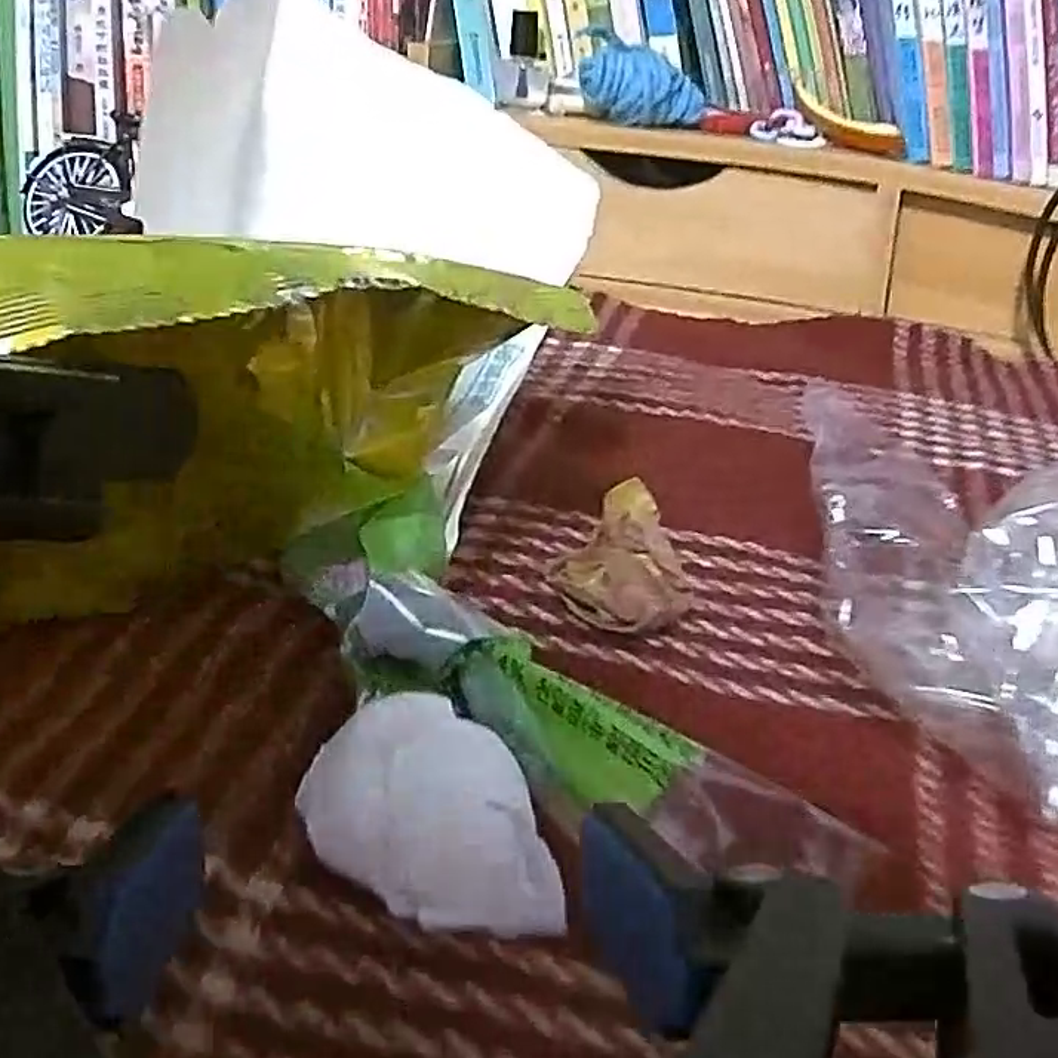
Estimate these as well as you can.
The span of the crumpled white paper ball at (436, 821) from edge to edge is 3.5 cm.
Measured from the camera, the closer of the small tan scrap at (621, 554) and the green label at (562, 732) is the green label.
